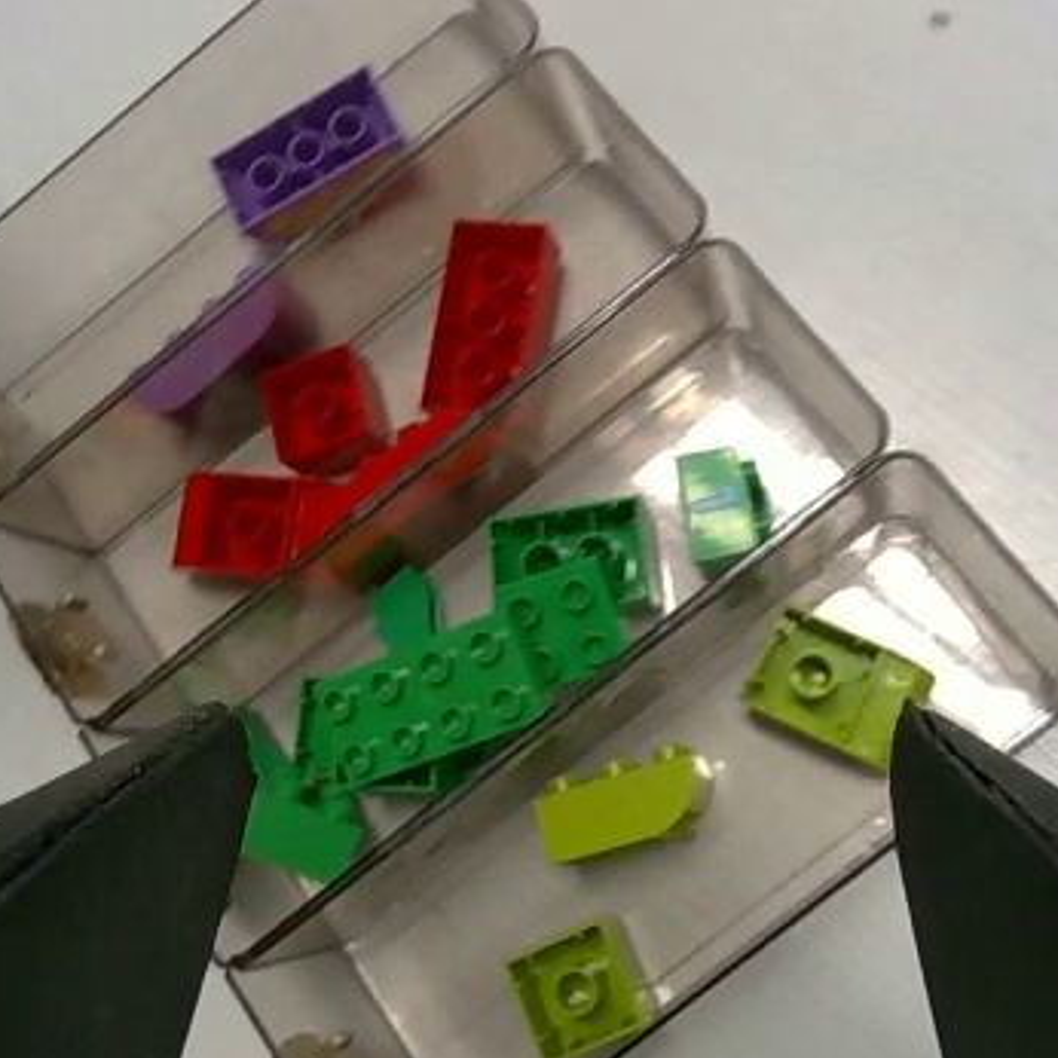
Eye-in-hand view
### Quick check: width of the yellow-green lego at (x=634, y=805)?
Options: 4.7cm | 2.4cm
2.4cm

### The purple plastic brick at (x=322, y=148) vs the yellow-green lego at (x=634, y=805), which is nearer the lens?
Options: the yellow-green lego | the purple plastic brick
the yellow-green lego

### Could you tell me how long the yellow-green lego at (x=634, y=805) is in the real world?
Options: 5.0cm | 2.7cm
5.0cm

